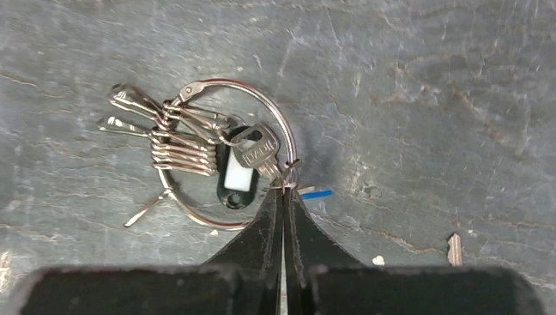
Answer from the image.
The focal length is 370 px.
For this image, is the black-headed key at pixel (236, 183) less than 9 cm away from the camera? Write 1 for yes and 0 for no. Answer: 0
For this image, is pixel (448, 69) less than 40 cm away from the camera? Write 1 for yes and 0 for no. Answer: 1
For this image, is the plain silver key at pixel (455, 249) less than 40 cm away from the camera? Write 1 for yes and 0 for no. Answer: 1
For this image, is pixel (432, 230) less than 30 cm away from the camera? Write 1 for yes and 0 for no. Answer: 1
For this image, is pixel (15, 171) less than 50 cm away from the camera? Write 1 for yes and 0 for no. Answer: 1
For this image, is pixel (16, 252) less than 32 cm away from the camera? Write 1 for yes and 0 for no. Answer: 1
